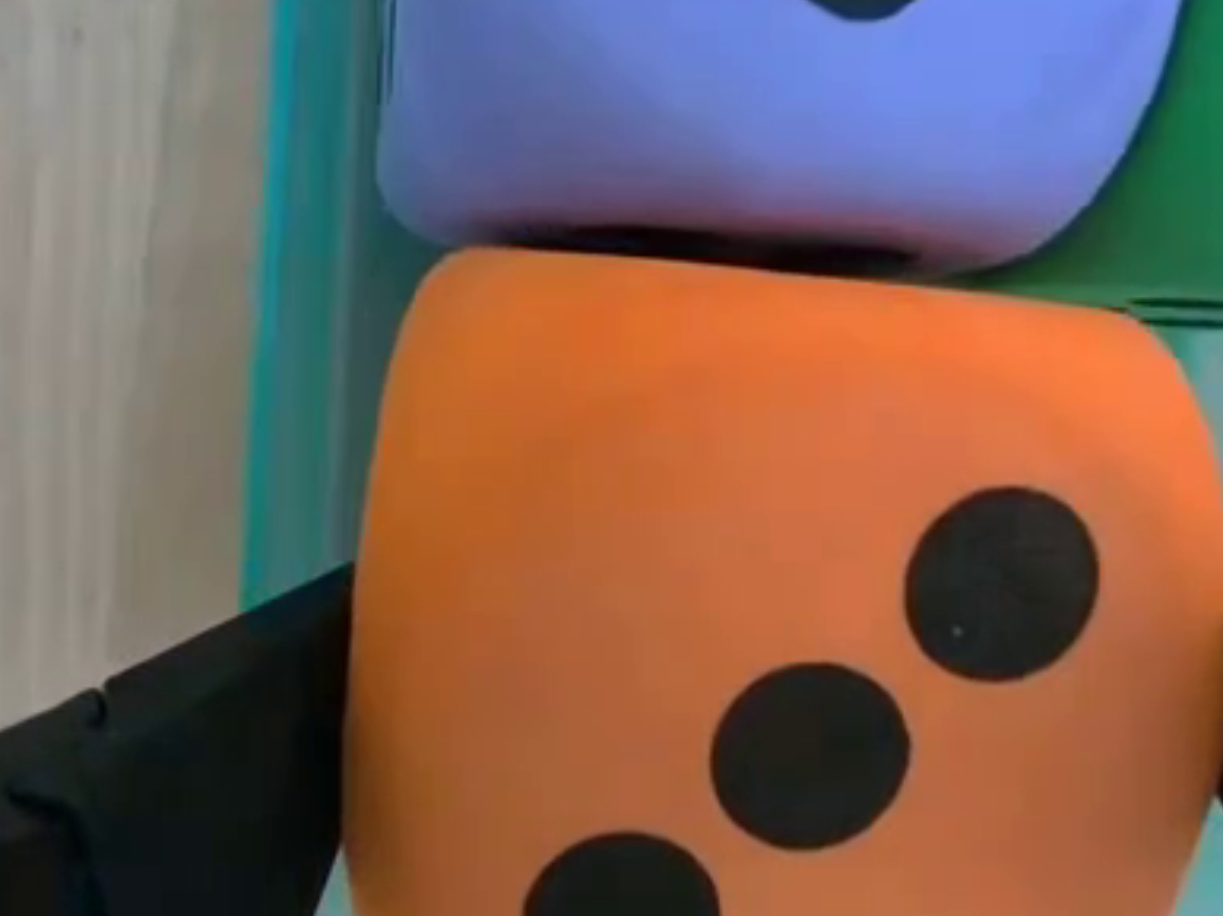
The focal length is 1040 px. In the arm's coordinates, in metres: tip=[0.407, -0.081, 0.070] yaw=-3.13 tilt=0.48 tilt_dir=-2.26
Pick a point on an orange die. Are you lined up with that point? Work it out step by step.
Orange die: at (793, 638)
Going straight down, the gripper lands at: (774, 605)
Offset right in the picture ≈ -0.009 m
Offset up in the picture ≈ 0.002 m
Picture right, in the arm's axes = (cos(yaw), sin(yaw)) = (cos(-3.13), sin(-3.13)) = (-1.000, -0.012)
Picture up, in the arm's axes = (-sin(yaw), cos(yaw)) = (0.012, -1.000)
Move = offset right * picture right + offset up * picture up = -0.009 * (-1.000, -0.012) + 0.002 * (0.012, -1.000) = (0.009, -0.002) m
New position = tip + move = (0.407, -0.081) + (0.009, -0.002) = (0.416, -0.083) m
Length of the move = sqrt(0.009^2 + (-0.002)^2) = 0.009 m
Lined up (within 0.02 m)? 0.009 < 0.02, so yes
